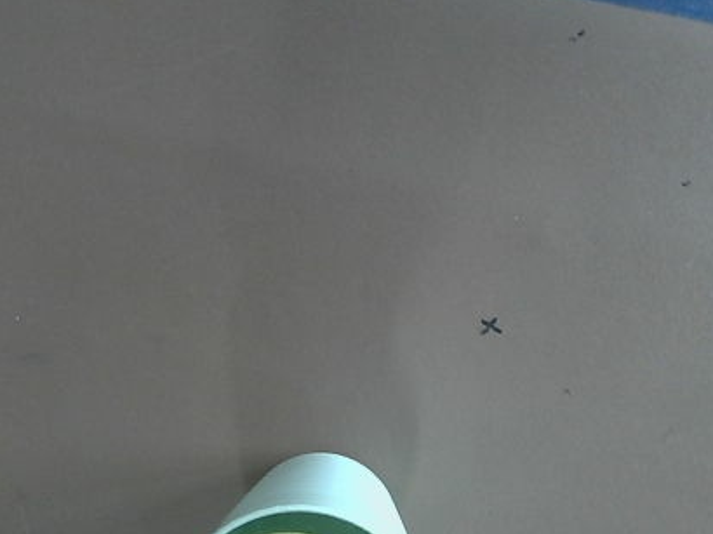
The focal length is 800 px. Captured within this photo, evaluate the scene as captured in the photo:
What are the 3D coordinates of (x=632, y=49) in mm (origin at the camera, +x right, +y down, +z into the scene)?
(96, -75, 289)

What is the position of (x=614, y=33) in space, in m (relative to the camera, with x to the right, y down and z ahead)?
(0.090, -0.081, 0.288)

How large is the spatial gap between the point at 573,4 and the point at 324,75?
0.294ft

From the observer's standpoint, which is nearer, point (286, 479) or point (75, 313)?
point (286, 479)

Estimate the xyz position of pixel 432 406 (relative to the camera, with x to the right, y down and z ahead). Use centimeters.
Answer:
(2.8, 5.2, 30.0)

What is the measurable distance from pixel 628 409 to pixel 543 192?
0.285ft

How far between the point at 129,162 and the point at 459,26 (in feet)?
0.420

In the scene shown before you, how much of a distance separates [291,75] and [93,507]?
18.1 centimetres

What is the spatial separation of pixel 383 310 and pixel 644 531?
13.0 cm

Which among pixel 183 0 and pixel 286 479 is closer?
pixel 286 479

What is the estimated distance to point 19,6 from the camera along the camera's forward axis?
0.961 ft

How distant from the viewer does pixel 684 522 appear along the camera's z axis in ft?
0.989

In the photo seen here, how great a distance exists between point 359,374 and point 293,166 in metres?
0.081

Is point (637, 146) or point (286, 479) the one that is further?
point (637, 146)

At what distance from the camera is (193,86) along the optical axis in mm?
293

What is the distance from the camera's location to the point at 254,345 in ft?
0.985

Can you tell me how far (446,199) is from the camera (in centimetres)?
29.4

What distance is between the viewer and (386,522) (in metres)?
0.243

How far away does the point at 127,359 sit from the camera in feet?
0.991

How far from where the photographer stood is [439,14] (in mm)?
289

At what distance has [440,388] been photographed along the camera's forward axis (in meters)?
0.300
